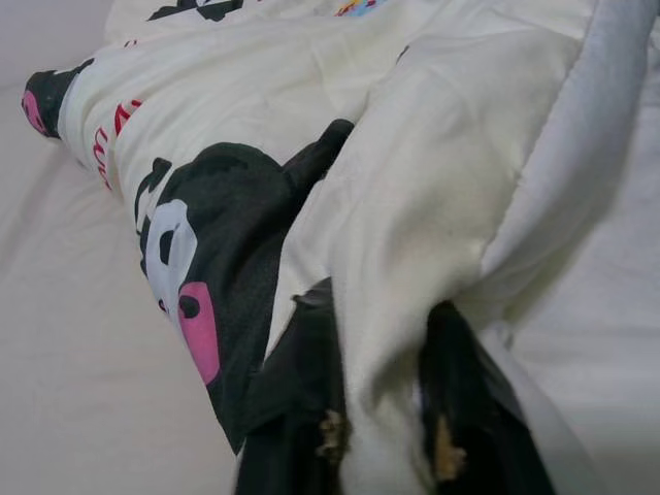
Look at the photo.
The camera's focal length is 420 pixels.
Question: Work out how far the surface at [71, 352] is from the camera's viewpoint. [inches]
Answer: 11.4 inches

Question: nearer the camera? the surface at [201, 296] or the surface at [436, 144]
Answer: the surface at [436, 144]

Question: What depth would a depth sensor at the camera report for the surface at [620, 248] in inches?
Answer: 4.4 inches

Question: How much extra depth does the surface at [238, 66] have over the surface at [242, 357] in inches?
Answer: 5.1 inches

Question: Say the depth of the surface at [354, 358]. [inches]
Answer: 2.8 inches

